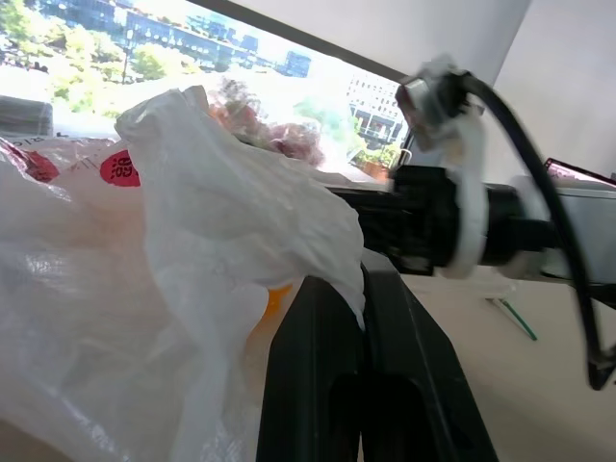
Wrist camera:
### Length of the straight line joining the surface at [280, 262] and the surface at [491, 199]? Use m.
My estimate is 0.128 m.

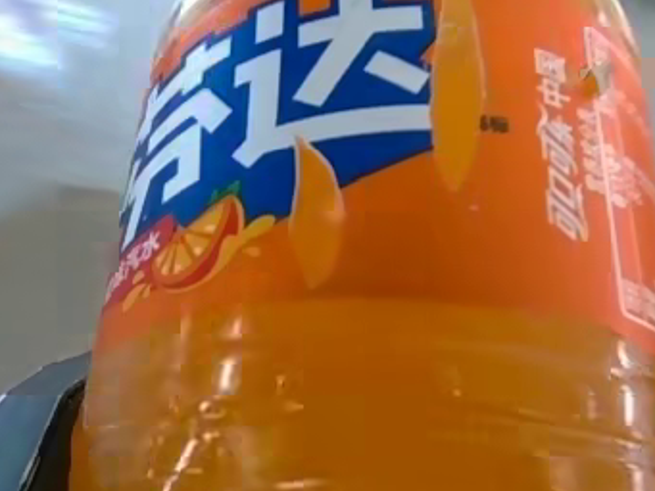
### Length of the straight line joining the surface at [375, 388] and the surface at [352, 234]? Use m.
My estimate is 0.013 m.

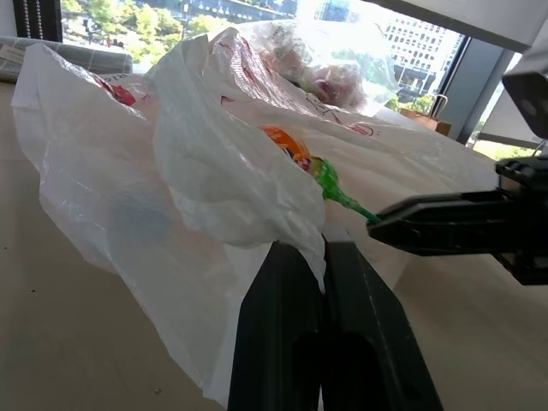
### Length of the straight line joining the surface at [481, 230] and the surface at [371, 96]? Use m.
My estimate is 0.499 m.

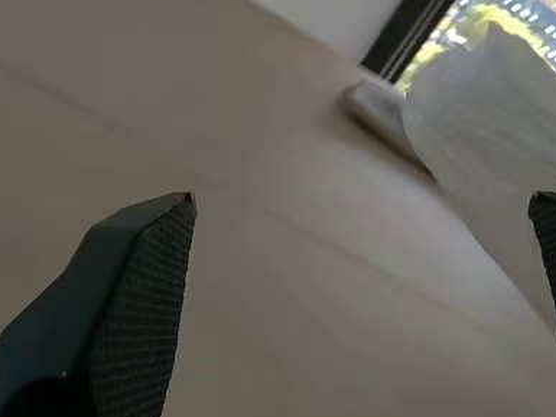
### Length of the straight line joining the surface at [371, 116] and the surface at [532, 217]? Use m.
My estimate is 0.446 m.

